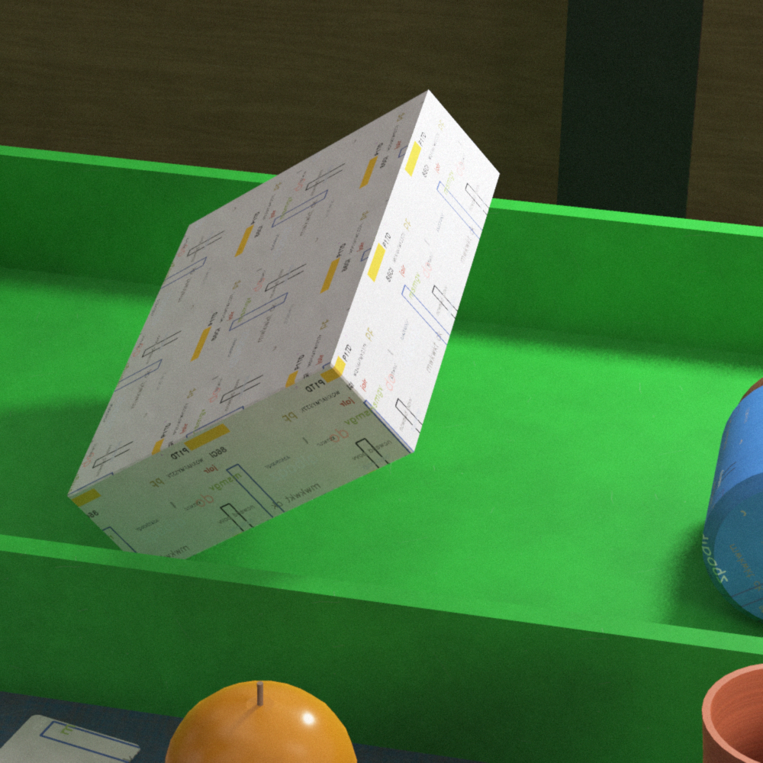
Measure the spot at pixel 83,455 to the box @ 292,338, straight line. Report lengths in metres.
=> 0.21 meters
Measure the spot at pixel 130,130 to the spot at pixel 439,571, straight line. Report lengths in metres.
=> 2.58 meters
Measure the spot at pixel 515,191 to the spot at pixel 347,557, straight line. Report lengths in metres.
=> 2.49 meters
